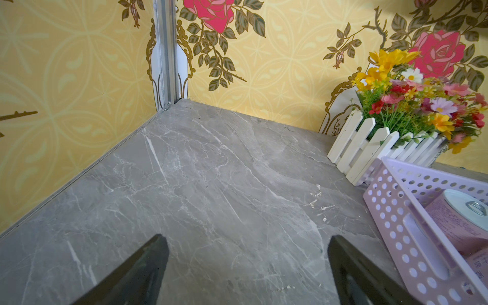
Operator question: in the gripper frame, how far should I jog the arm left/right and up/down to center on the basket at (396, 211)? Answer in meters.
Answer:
Right by 0.210 m, down by 0.093 m
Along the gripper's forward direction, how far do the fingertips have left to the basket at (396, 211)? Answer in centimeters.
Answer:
11.1 cm
